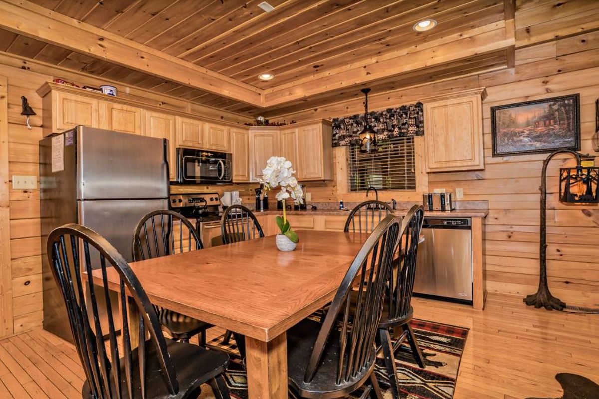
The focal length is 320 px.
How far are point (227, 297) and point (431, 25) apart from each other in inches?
117

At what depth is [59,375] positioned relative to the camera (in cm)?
202

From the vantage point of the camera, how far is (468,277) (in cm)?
300

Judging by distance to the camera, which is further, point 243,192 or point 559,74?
point 243,192

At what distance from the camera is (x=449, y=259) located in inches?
122

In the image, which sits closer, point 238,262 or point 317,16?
point 238,262

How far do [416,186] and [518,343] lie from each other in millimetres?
1981

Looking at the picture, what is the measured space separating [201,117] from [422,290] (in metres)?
3.19

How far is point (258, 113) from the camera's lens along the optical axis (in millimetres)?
4898

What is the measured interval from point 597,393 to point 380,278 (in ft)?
5.16

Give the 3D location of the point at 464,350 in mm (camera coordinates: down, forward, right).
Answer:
(1038, 2188, 1138)

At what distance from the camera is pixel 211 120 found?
401 cm

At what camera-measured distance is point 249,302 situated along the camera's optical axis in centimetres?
98

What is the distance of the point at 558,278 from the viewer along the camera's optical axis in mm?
3070

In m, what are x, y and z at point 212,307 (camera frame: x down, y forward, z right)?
(0.32, 0.95, -0.26)

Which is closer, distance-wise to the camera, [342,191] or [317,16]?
[317,16]

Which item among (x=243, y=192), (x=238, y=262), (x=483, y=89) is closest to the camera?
(x=238, y=262)

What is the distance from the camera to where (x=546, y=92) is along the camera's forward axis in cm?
310

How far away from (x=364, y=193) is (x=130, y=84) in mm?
3058

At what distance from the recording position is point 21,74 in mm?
2768

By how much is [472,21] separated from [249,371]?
10.8 ft

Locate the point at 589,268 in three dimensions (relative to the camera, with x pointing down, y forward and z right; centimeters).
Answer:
(64, 295, 268)

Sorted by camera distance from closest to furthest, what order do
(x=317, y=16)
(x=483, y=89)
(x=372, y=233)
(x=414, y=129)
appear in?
(x=372, y=233)
(x=317, y=16)
(x=483, y=89)
(x=414, y=129)
